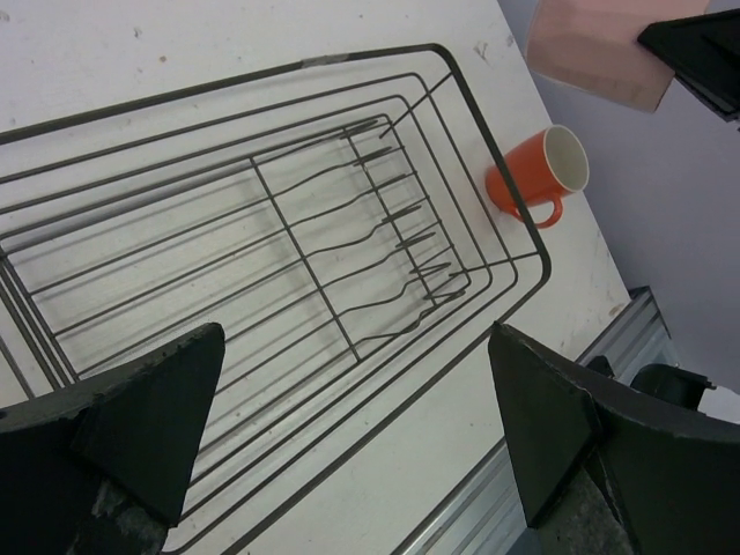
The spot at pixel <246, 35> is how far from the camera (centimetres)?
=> Around 44.3 centimetres.
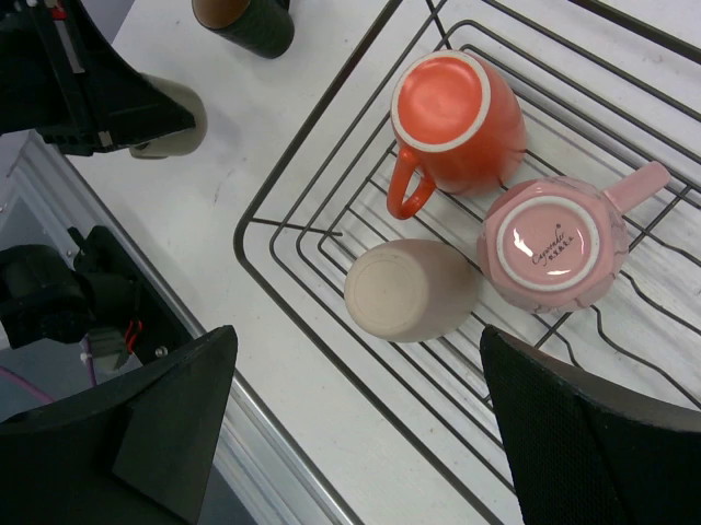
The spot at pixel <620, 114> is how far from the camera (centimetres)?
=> Around 27.9 centimetres.
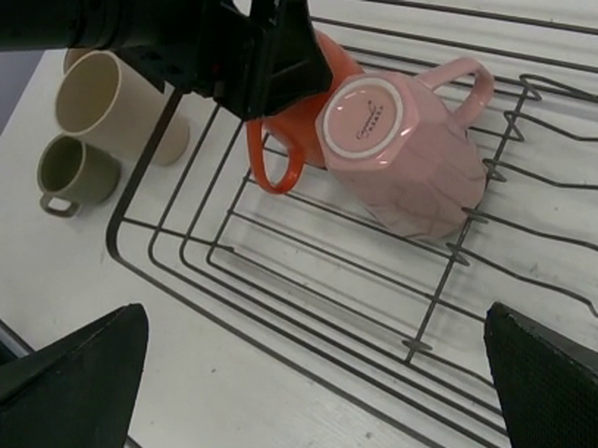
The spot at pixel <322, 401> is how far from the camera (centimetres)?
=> Around 42.0 centimetres.
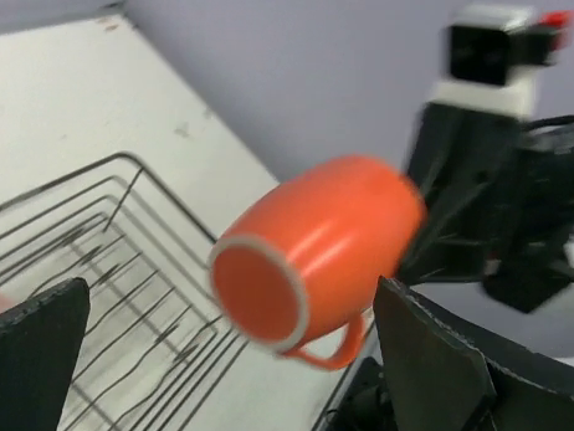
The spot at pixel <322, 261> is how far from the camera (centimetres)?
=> Around 21.1 centimetres.
